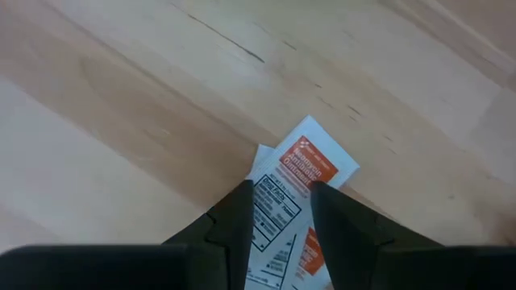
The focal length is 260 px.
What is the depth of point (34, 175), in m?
0.114
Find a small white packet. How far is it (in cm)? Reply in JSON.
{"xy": [307, 276], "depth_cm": 11.9}
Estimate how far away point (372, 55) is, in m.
0.117
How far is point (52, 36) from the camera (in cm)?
11.2
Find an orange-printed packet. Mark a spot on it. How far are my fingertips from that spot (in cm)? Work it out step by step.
Where the fingertips would meet: pixel (283, 188), depth ≈ 10.9 cm
Orange-printed packet: pixel (309, 159), depth ≈ 11.7 cm
Forward = object depth - fingertip depth = 11.7 - 10.9 = 0.8 cm
Right of the fingertips ≈ 1.2 cm
Down from the fingertips ≈ -1.1 cm
Total distance = √(forward² + right² + down²) = √(0.8² + 1.2² + (-1.1)²) = 1.8 cm
